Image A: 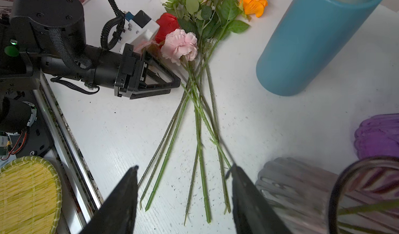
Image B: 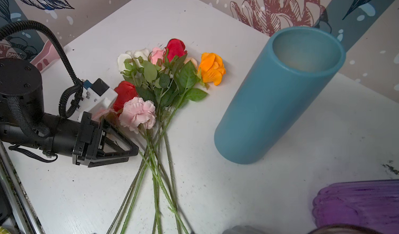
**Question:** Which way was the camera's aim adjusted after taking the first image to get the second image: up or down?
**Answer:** Up

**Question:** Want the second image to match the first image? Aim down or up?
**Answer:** Down

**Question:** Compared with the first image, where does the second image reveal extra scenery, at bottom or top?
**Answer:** Top

